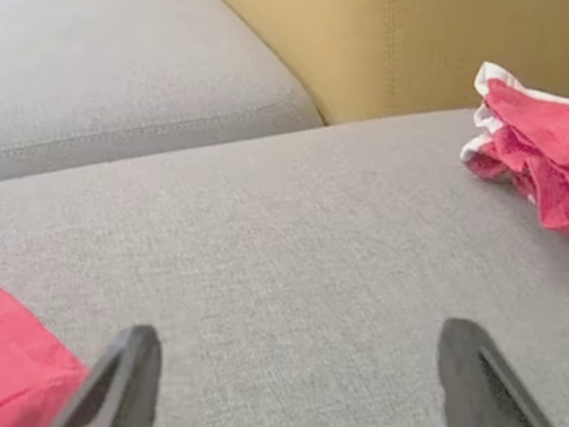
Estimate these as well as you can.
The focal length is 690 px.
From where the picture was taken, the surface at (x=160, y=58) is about 31 in away.
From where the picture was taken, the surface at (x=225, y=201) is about 15 in away.
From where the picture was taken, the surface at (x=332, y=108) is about 29 in away.
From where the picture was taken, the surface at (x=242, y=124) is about 28 in away.
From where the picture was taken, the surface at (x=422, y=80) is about 26 in away.
